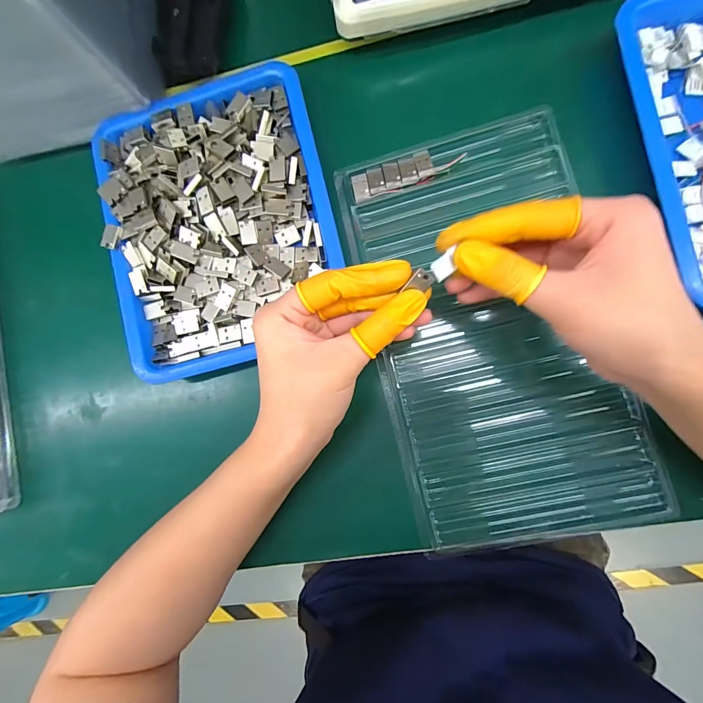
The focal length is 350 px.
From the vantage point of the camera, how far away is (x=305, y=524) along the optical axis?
271 mm

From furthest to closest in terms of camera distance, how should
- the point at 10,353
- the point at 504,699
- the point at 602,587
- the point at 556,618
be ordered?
the point at 602,587
the point at 10,353
the point at 556,618
the point at 504,699

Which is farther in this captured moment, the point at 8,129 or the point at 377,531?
the point at 8,129

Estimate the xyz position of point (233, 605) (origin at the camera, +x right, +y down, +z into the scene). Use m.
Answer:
(-0.343, 0.736, 1.021)

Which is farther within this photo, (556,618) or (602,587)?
(602,587)

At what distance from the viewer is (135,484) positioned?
0.952 feet

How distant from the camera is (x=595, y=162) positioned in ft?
0.89

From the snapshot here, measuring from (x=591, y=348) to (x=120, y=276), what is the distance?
12.33 inches

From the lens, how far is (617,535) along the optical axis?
965mm

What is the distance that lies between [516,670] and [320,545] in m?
0.15

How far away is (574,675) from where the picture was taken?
0.23 m

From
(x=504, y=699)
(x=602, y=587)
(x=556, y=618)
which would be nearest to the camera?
(x=504, y=699)

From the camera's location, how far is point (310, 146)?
0.846ft

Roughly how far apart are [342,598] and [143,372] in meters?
0.31

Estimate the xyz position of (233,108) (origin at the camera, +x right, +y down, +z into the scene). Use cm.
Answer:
(-8.9, -18.2, 26.5)

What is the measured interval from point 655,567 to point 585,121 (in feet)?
3.66

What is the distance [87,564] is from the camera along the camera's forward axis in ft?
0.94

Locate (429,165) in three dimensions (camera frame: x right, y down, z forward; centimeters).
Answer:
(5.8, -13.7, 26.1)

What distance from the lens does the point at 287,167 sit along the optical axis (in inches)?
10.07

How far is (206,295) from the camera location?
0.27 m

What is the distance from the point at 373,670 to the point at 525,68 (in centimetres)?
46.2

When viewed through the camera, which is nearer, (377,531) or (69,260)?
(377,531)

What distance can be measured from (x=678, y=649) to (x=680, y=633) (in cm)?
3.4
